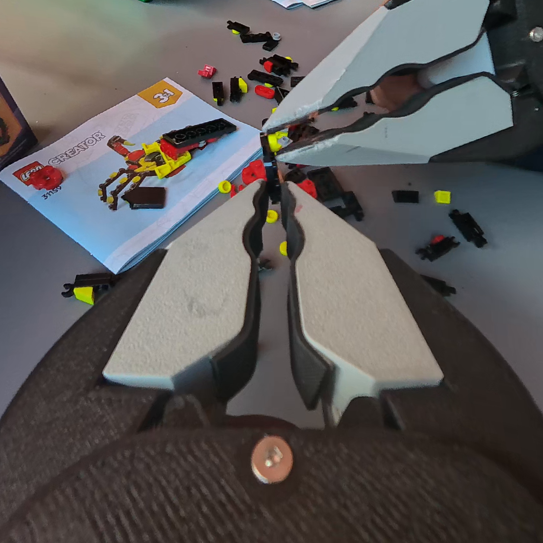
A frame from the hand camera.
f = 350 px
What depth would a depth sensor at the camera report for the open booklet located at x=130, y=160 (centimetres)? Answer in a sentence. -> From the viewpoint of this photo, the open booklet located at x=130, y=160 is 21.5 centimeters away.
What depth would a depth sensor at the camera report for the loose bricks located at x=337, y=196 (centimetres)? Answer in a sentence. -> From the viewpoint of this photo, the loose bricks located at x=337, y=196 are 21.4 centimeters away.
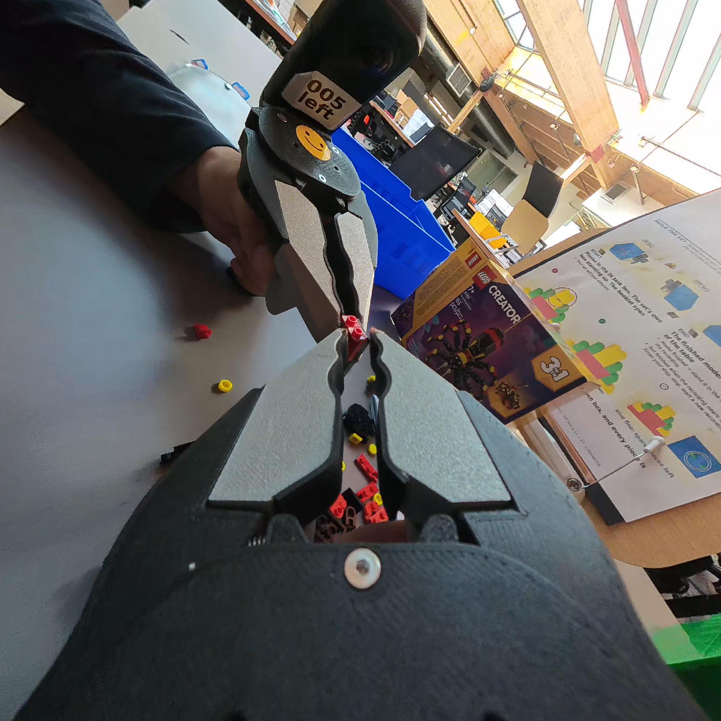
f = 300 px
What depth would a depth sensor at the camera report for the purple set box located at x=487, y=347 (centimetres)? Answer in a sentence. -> From the viewpoint of this photo, the purple set box located at x=487, y=347 is 30.8 centimeters away.
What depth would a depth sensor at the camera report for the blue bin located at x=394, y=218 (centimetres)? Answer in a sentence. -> From the viewpoint of this photo, the blue bin located at x=394, y=218 is 36.8 centimeters away.
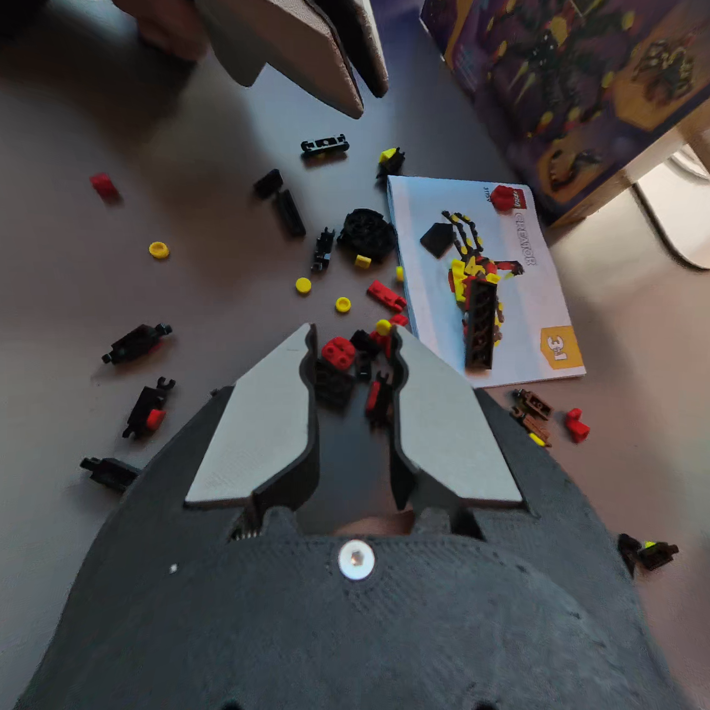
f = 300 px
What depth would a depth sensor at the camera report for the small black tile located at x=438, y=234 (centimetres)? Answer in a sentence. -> From the viewpoint of this photo, the small black tile located at x=438, y=234 is 17.9 centimeters away.
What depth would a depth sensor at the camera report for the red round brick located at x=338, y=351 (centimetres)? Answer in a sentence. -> From the viewpoint of this photo, the red round brick located at x=338, y=351 is 14.8 centimeters away.
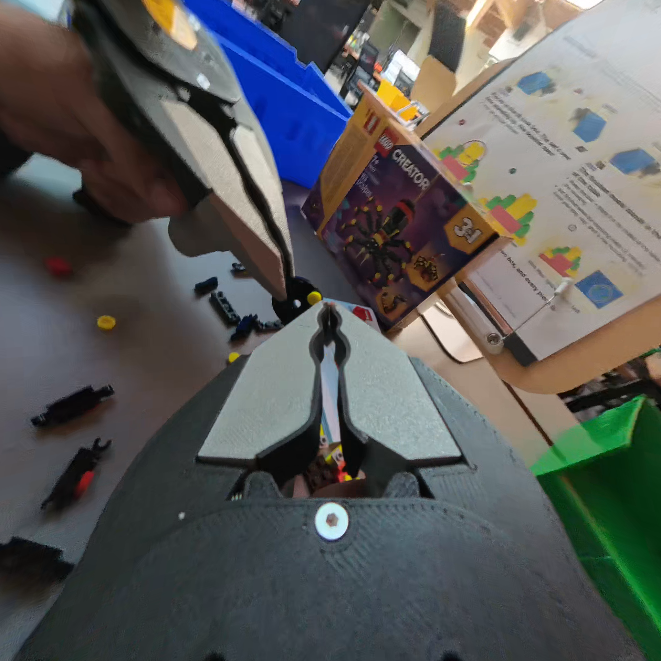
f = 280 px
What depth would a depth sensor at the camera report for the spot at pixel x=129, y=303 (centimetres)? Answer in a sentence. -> From the viewpoint of this photo, the spot at pixel x=129, y=303 is 17.1 centimeters away.
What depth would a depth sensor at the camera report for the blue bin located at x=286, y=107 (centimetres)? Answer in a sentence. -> From the viewpoint of this photo, the blue bin located at x=286, y=107 is 30.8 centimeters away.
